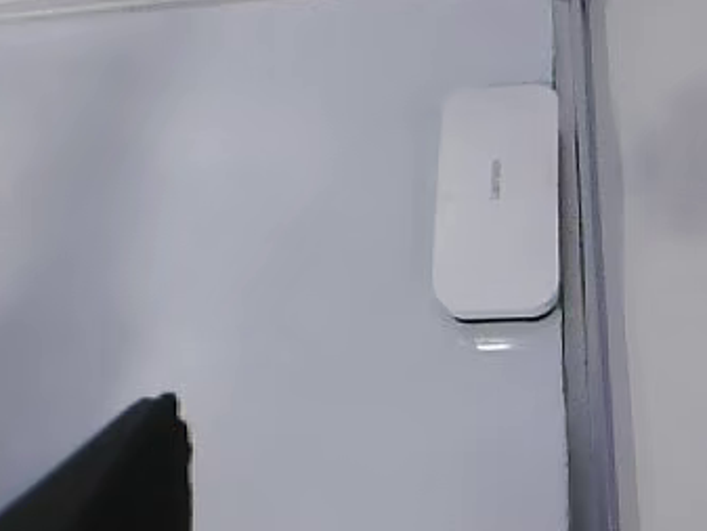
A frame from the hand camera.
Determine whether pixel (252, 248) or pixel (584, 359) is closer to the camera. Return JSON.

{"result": "pixel (584, 359)"}

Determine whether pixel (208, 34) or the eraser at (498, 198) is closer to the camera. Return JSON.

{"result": "eraser at (498, 198)"}

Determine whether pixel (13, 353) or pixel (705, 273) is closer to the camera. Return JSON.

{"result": "pixel (705, 273)"}

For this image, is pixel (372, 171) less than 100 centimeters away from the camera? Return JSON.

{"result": true}

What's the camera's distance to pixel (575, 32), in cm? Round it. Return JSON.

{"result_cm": 57}

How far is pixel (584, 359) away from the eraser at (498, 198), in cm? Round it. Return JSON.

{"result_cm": 9}

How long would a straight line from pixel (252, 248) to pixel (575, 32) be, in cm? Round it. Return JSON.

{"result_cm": 22}

